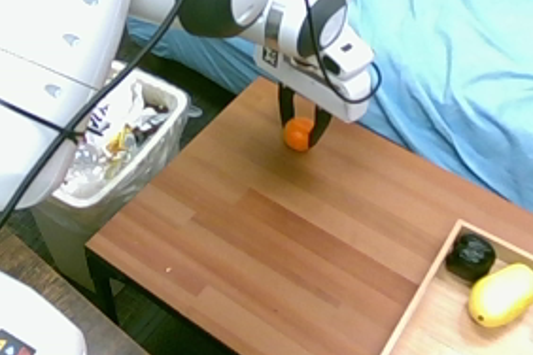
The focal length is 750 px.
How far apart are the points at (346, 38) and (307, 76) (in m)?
0.086
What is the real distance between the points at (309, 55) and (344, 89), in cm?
11.7
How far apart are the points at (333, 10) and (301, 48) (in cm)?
6.1
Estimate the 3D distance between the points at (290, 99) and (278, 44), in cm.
23.1
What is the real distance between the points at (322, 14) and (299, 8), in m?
0.029
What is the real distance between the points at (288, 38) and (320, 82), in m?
0.171
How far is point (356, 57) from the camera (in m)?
1.039
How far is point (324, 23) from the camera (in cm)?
92.8
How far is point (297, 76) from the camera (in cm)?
112.4
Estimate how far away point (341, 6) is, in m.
0.945
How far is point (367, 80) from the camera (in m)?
1.059
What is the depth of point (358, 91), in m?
1.051
